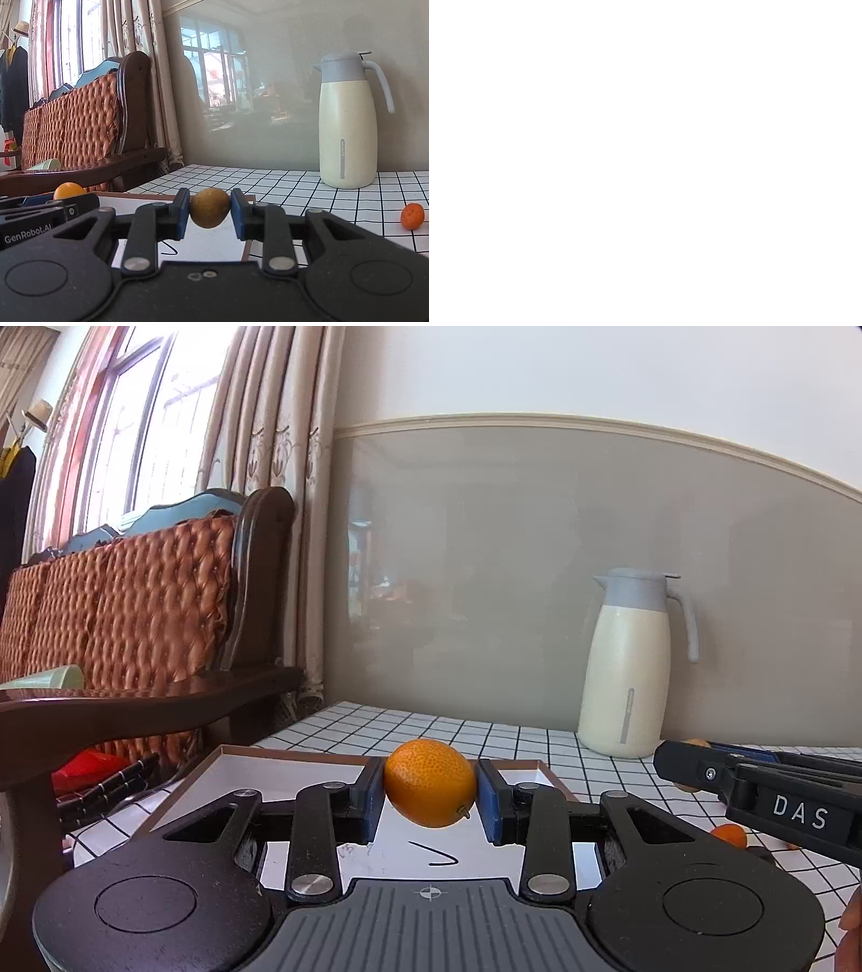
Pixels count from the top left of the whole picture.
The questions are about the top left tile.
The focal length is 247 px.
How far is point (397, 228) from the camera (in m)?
0.26
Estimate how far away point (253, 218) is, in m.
0.10
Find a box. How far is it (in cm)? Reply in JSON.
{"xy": [213, 245], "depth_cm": 32.2}
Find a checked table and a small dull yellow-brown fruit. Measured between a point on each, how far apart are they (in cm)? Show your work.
Checked table: at (332, 198), depth ≈ 40.6 cm
Small dull yellow-brown fruit: at (210, 208), depth ≈ 11.9 cm
Offset in the image plane ≈ 23.9 cm
Depth offset = 40.6 − 11.9 = 28.7 cm
Distance = √(offset in the image plane² + depth offset²) = √(23.9² + 28.7²) = 37.3 cm
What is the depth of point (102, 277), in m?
0.05
